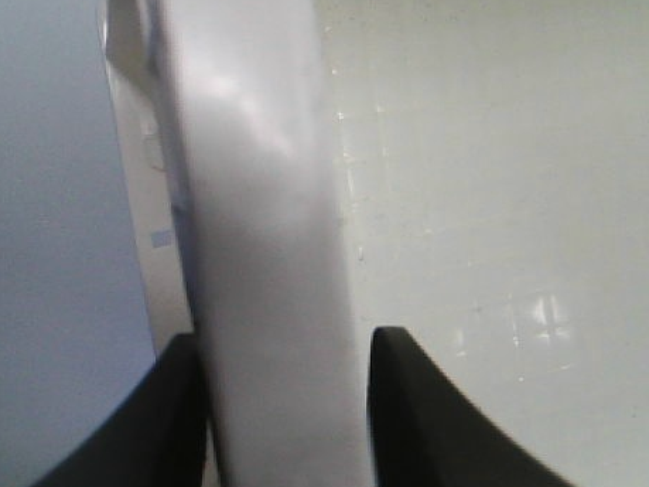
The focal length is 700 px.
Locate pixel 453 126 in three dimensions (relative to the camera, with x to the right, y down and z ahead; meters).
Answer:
(0.056, -0.051, 0.303)

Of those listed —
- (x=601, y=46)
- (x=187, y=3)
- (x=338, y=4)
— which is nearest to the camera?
(x=187, y=3)

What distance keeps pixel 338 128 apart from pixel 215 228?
21.9 cm

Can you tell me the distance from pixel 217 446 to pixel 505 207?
0.244 meters

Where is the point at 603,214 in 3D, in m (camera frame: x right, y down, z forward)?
(0.125, -0.013, 0.322)

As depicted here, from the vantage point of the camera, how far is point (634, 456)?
0.323m

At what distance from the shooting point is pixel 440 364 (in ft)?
0.975

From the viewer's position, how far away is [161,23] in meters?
0.076

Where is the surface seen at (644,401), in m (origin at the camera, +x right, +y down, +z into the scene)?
(0.143, 0.070, 0.326)

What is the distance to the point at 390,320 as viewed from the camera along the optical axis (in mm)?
289

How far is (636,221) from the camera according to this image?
12.91 inches

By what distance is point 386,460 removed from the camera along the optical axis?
0.081 m

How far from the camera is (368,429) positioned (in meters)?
0.087

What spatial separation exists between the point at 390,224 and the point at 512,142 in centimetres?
6.9

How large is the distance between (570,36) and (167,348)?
0.266 meters

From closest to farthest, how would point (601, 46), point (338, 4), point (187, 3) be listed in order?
1. point (187, 3)
2. point (338, 4)
3. point (601, 46)

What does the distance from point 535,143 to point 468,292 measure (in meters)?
0.074

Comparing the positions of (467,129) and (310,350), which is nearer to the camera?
(310,350)

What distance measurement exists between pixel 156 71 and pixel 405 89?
0.749 ft

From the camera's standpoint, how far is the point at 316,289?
0.083m

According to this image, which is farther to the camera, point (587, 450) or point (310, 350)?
point (587, 450)

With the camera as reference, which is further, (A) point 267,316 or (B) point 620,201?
(B) point 620,201

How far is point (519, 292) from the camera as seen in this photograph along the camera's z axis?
30.8 cm
